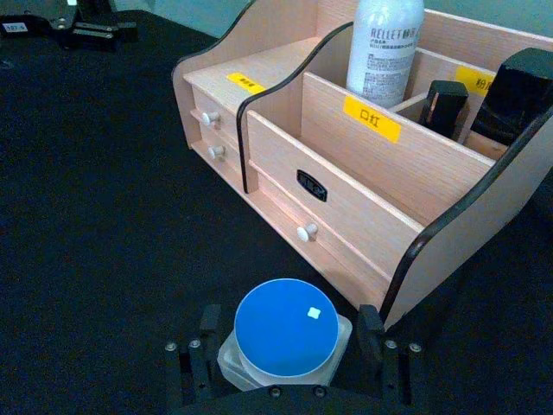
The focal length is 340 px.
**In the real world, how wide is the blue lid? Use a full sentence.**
Edge to edge, the blue lid spans 0.051 m.

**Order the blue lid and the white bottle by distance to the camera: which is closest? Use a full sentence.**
Between the blue lid and the white bottle, the one closer to the camera is the blue lid.

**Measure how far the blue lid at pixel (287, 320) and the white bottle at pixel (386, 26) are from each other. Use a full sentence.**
The white bottle at pixel (386, 26) lies at a distance from the blue lid at pixel (287, 320) of about 0.186 m.

